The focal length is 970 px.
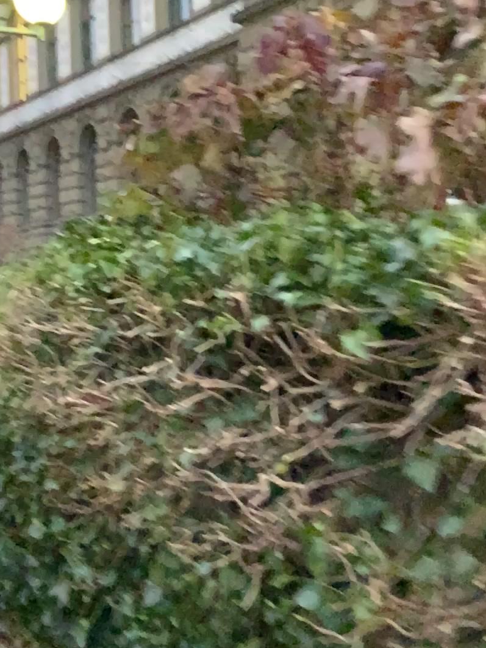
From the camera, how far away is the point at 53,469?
313 cm

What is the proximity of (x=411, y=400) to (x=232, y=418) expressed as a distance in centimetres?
72

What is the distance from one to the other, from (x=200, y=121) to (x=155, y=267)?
0.65 meters

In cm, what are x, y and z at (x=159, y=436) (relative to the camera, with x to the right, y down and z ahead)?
(-24, 32, 272)

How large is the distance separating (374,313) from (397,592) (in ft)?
1.99

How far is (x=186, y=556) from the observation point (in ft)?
8.15

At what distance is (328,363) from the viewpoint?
2.35 meters

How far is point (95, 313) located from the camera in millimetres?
3126

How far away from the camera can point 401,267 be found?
1983mm

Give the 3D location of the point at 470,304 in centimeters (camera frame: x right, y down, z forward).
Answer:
(42, -4, 182)

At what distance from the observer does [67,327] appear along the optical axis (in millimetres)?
3241

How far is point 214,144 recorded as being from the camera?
344 centimetres

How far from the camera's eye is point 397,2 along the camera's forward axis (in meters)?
3.42

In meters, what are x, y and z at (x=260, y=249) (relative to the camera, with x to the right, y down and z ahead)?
(0.04, -0.19, 2.51)

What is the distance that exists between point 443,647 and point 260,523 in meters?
0.46

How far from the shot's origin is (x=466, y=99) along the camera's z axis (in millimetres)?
2814
